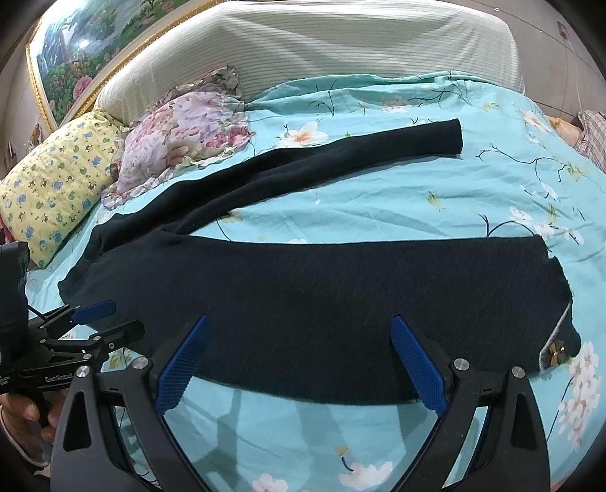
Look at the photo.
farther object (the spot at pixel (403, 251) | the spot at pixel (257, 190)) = spot at pixel (257, 190)
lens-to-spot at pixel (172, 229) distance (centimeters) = 29
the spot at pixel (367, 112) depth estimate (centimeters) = 41
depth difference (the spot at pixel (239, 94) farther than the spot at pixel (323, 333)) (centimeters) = 34
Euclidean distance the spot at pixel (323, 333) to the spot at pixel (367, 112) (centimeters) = 44
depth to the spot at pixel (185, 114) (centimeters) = 45
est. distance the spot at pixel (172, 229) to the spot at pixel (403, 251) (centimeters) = 29
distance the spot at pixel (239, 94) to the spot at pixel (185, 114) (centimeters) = 15
